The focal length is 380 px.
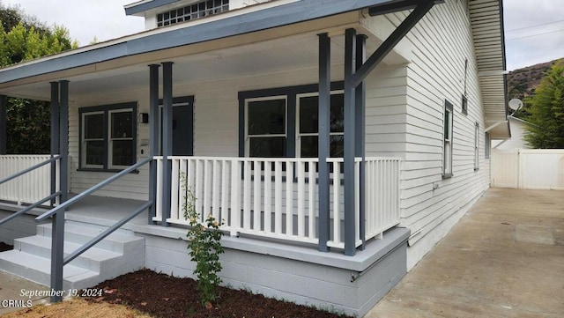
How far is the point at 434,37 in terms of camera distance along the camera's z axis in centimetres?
619

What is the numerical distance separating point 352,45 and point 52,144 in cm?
515

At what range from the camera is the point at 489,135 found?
16828 mm

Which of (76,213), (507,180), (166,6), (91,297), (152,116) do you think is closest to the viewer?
(91,297)

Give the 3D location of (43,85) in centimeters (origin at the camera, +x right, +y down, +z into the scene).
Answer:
(-409, -126, 656)

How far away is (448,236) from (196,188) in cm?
497

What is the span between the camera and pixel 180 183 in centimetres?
478

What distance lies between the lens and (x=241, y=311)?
355 centimetres

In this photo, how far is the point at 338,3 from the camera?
3121 mm

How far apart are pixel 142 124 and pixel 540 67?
79.5 m

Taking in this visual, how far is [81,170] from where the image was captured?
841cm

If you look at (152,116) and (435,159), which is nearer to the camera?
(152,116)

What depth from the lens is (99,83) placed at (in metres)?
6.71

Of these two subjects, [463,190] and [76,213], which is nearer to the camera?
[76,213]

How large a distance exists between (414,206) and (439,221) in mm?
1730

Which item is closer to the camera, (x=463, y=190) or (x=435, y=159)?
(x=435, y=159)

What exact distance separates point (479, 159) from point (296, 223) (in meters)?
10.5

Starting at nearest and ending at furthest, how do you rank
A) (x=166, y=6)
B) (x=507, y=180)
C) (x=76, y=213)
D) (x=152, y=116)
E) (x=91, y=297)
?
(x=91, y=297) < (x=152, y=116) < (x=76, y=213) < (x=166, y=6) < (x=507, y=180)

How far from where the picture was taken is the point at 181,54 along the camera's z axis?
14.6 feet

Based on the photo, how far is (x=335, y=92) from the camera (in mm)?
5367

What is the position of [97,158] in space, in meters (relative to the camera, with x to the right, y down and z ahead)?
(-4.00, -0.02, 8.28)

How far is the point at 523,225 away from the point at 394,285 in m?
5.42

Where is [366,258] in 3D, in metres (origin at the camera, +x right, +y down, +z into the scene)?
(0.75, 0.89, 3.40)
